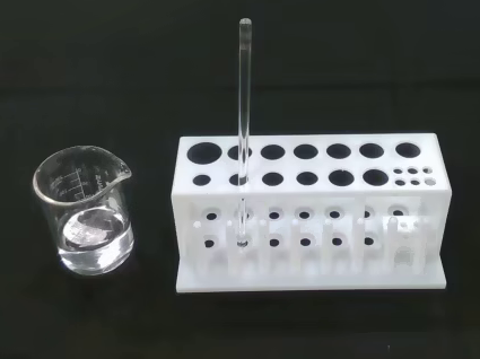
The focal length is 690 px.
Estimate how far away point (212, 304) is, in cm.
58.3
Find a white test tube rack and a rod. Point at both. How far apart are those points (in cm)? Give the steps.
White test tube rack: pixel (348, 208), depth ≈ 57.0 cm
Rod: pixel (245, 26), depth ≈ 46.4 cm
Offset across the image ≈ 15.8 cm
Depth offset = 57.0 - 46.4 = 10.6 cm
Distance = √(offset across the image² + depth offset²) = √(15.8² + 10.6²) = 19.0 cm
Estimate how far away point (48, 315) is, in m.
0.576
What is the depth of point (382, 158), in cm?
58.9
